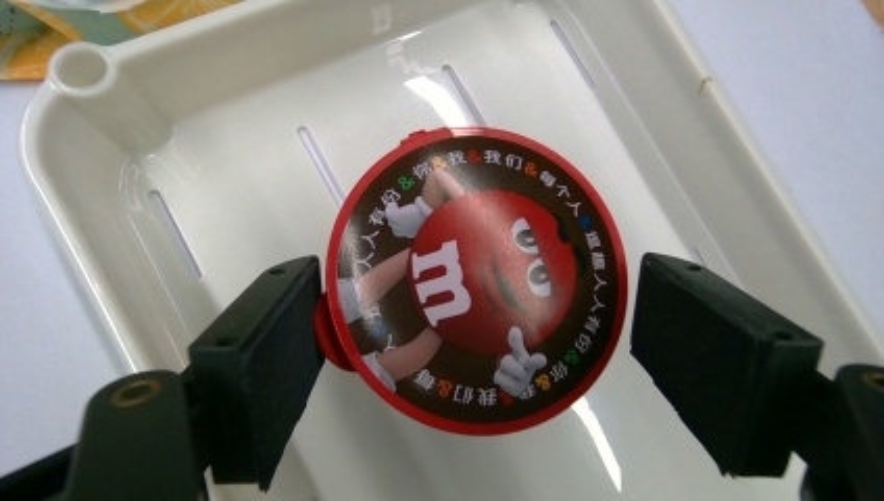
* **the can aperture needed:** 0.055 metres
